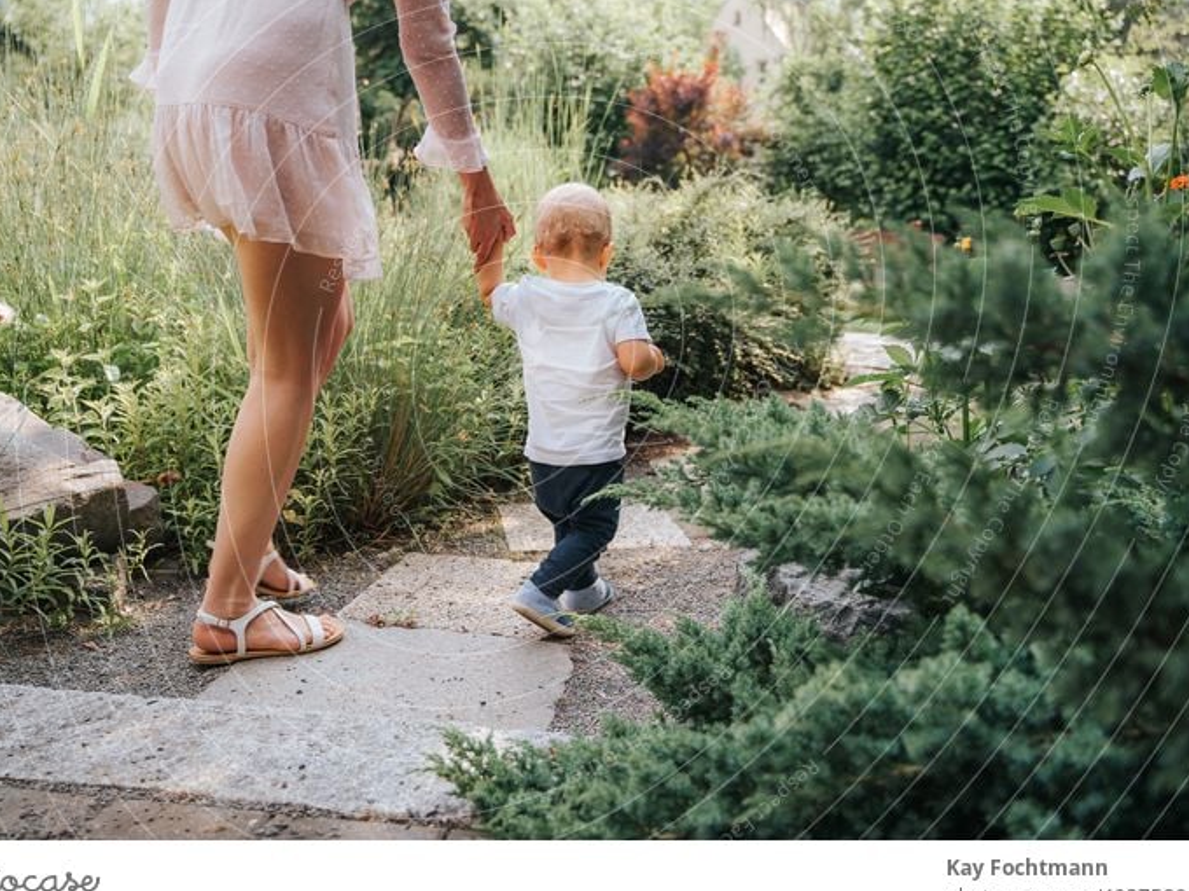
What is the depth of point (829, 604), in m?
1.814
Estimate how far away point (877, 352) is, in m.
4.797
